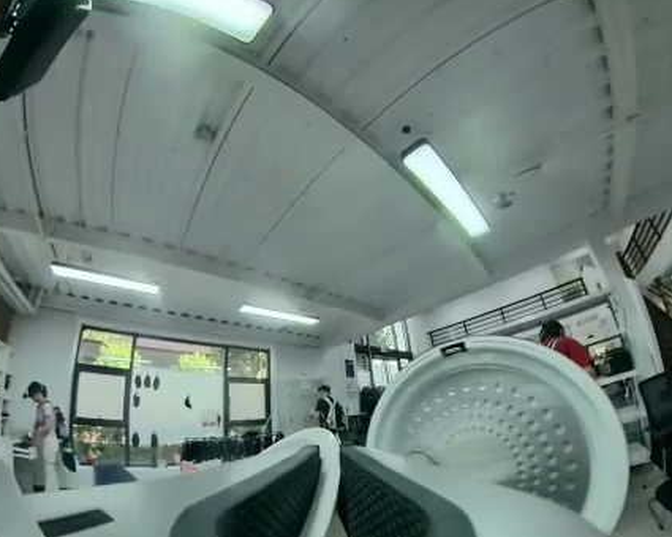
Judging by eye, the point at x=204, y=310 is 3.6 m from the camera.
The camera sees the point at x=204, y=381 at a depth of 3.6 m.
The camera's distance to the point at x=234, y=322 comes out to 4.2 m.
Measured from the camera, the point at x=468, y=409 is 0.2 m away.
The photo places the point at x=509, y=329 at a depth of 2.4 m.
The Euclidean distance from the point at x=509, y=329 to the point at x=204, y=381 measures 4.8 m.
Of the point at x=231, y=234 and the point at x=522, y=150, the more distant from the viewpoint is the point at x=231, y=234.
